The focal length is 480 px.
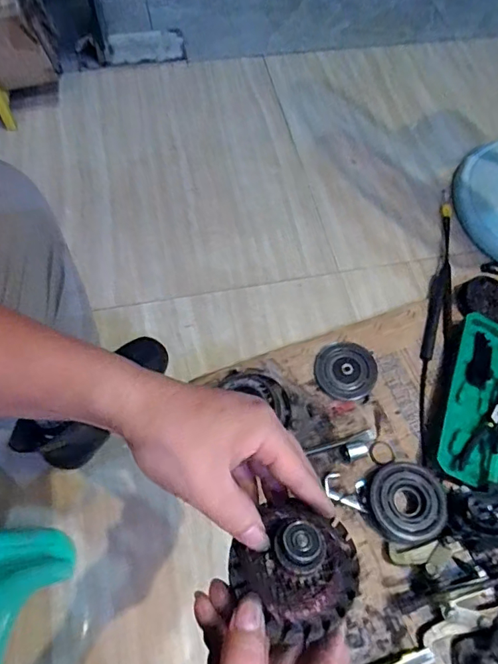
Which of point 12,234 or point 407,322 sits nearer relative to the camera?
point 12,234

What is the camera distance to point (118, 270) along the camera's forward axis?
94.6 cm

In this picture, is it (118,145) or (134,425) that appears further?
(118,145)

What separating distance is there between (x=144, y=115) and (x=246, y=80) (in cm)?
30.6

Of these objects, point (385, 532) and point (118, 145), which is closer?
point (385, 532)

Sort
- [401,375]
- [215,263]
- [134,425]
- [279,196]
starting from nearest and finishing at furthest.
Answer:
[134,425], [401,375], [215,263], [279,196]

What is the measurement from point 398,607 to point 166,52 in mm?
1354

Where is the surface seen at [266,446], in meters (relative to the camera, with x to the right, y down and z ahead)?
(0.010, 0.067, 0.281)

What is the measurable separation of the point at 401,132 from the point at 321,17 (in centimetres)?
55.0

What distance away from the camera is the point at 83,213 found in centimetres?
96.1

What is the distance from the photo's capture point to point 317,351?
0.852m

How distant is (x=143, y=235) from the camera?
3.169ft

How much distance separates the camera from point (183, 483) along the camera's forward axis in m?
0.267

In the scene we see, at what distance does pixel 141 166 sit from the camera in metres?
1.075

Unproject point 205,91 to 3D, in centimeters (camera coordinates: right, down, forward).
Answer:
(-11.0, -61.2, 121.2)

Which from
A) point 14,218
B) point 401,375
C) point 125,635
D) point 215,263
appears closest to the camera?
point 14,218

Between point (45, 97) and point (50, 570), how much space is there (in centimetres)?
96.9

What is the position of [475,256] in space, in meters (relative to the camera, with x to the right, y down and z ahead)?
(0.469, -0.157, 0.997)

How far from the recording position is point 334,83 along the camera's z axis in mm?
1248

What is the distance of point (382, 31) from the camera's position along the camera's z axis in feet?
4.738

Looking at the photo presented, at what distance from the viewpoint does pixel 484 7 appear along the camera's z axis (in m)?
1.526

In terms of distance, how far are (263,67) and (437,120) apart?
48.0 cm

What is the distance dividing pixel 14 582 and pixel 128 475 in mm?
226
